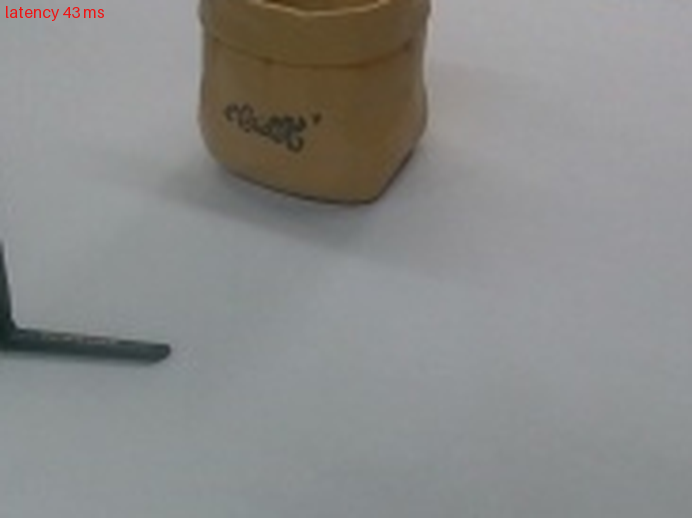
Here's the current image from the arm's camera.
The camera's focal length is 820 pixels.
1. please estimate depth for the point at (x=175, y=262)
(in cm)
28.2 centimetres
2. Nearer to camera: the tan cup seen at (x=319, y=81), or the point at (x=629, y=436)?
the point at (x=629, y=436)
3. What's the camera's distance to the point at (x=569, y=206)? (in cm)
29.0 centimetres
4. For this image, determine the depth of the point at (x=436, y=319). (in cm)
25.4 centimetres
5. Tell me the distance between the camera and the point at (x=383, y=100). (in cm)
27.4 centimetres
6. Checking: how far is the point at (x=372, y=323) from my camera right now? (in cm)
25.5 centimetres
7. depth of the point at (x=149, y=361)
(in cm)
25.0 centimetres
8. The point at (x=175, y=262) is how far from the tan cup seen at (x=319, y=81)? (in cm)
7.9 centimetres
